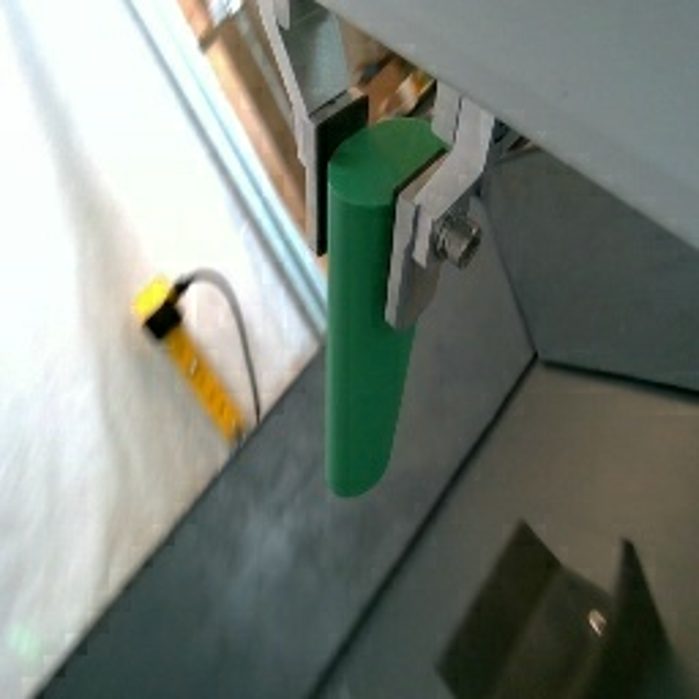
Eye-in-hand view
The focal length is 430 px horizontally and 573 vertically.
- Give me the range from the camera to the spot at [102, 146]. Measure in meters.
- Around 0.518 m
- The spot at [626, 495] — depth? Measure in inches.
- Around 14.4 in
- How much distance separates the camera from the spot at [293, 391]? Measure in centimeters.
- Around 54.6 cm
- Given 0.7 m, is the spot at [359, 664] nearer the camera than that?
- Yes
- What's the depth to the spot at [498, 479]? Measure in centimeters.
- Around 46.1 cm
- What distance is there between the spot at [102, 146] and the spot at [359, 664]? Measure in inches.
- Around 21.0 in
